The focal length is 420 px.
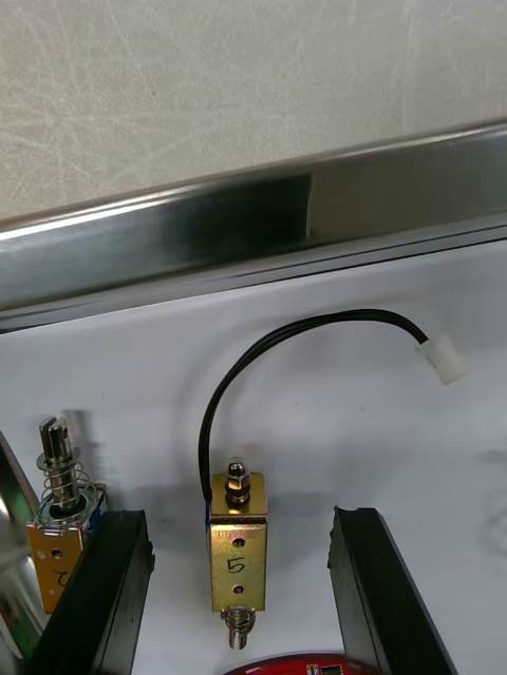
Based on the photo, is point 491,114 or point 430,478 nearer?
point 491,114

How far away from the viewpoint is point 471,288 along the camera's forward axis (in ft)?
0.30

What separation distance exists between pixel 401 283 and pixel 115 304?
0.06m

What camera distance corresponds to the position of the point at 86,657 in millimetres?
64

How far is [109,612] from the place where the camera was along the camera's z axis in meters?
0.07

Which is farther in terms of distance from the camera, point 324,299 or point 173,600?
point 173,600

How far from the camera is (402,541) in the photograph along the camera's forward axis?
115 mm

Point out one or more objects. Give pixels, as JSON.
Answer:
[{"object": "black cable", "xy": [273, 342]}]

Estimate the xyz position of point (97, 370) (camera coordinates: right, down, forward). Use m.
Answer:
(-0.033, 0.010, 0.094)

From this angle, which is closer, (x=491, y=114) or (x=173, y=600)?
(x=491, y=114)

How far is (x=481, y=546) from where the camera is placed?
116mm

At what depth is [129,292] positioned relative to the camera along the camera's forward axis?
0.06 m

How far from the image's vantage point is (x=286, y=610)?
0.12 m

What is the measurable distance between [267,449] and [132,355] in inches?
1.59

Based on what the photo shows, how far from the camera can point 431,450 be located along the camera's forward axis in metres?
0.10

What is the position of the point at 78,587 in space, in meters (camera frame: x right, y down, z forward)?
(-0.031, 0.049, 0.077)

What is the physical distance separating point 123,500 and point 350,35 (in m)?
0.12

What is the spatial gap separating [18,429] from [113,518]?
3.1 cm
